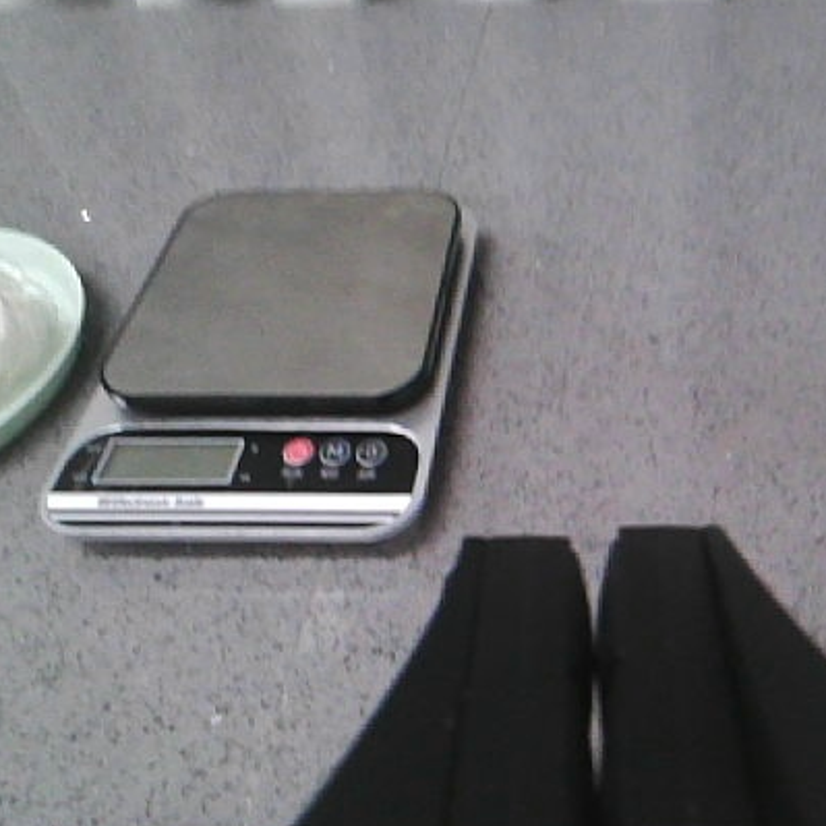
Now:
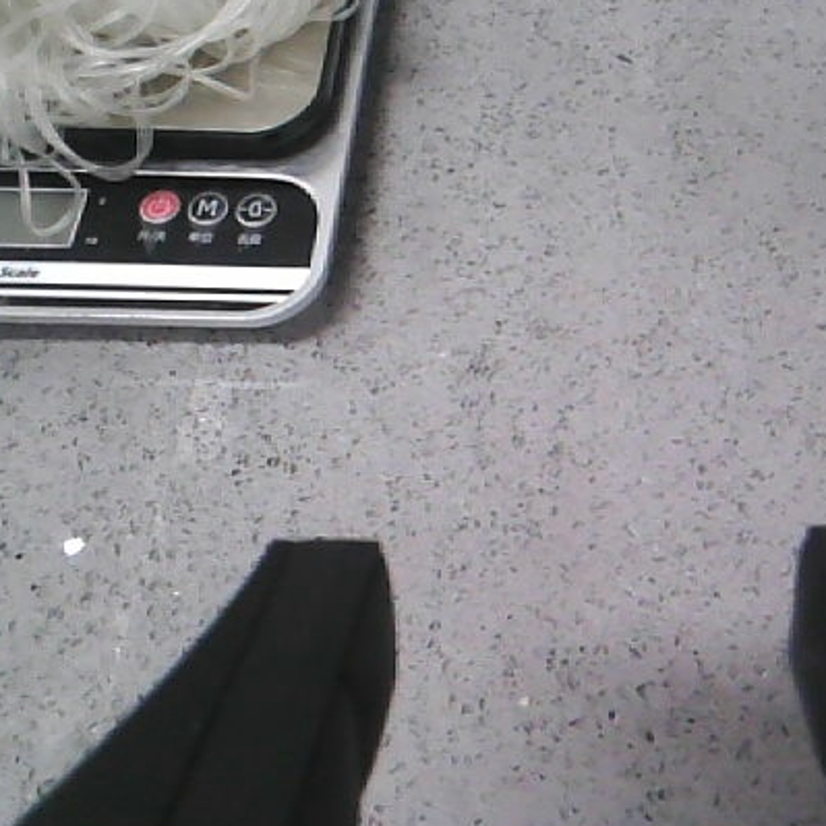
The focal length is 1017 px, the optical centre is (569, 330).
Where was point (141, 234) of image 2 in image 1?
[283, 472]
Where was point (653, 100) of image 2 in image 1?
[677, 369]
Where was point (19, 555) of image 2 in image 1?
[172, 727]
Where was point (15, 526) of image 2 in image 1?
[169, 704]
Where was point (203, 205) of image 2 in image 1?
[332, 450]
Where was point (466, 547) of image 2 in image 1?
hidden
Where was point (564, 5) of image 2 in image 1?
[606, 301]
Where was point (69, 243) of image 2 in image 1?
[228, 480]
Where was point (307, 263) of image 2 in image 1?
[410, 491]
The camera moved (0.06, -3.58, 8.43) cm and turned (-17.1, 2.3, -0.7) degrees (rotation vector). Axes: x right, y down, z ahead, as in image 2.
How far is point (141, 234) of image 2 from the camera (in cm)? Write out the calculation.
In image 1: (283, 472)
Lens distortion: small
Corrected for the turn = (283, 472) rotated by (17.1, -2.3, 0.7) degrees = (237, 162)
Shift in x = 237 − 141 = 96 px
Pixels from centre = 237 − 569 = -332 px
Depth = (focal length × move right − pixels from centre × move ahead) ÷ shift = (1017 × 0.06 − (-332) × 8.43) ÷ 96 = (61.02 − (-2798.76)) ÷ 96 = 2859.78 ÷ 96 = 29.8 cm
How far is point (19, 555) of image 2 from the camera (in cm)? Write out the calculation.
In image 1: (172, 727)
Lens distortion: small
Corrected for the turn = (172, 727) rotated by (17.1, -2.3, 0.7) degrees = (149, 404)
Shift in y = 404 − 555 = -151 px
Pixels from centre = 404 − 330 = 74 px
Depth = (focal length × move down − pixels from centre × move ahead) ÷ shift = (1017 × (-3.58) − 74 × 8.43) ÷ (-151) = (-3640.86 − 623.82) ÷ (-151) = -4264.68 ÷ (-151) = 28.2 cm
